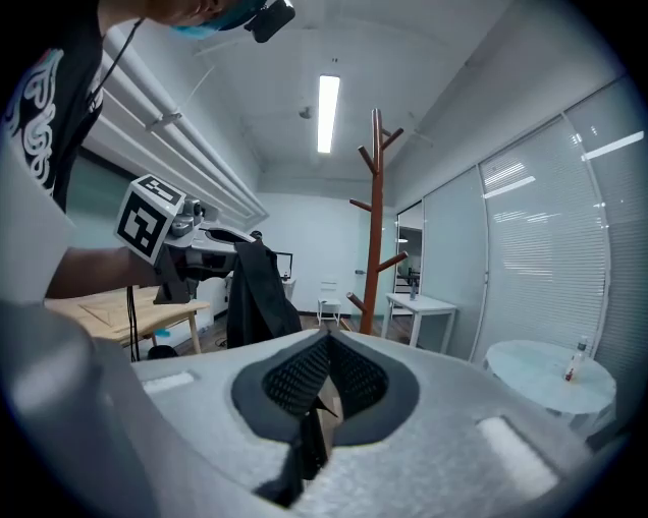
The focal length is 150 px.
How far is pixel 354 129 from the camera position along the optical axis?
2.122 m

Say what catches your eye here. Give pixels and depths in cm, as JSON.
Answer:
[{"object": "clothing", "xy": [253, 295], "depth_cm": 17.6}]

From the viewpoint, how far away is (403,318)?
128.48 inches

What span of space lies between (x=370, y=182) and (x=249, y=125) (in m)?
2.711

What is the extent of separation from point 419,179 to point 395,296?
209.4 cm

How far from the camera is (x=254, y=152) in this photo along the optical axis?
102.22 inches

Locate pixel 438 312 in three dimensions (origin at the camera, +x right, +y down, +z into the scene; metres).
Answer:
(1.249, 0.597, 1.408)

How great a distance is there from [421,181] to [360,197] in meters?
1.313

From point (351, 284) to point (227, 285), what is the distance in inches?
96.69

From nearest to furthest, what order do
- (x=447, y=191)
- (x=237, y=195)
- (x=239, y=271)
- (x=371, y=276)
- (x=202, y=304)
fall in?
(x=239, y=271) < (x=371, y=276) < (x=202, y=304) < (x=447, y=191) < (x=237, y=195)

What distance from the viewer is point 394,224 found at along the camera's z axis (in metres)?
3.213

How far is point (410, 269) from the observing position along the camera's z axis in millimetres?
3457

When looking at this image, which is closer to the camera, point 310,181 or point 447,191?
point 447,191

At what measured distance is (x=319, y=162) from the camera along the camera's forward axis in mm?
3129

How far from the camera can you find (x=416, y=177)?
239.6cm

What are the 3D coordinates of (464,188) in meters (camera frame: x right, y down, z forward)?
(1.725, -0.860, 1.397)

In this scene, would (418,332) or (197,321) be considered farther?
(197,321)

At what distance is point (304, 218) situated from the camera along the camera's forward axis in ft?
10.426
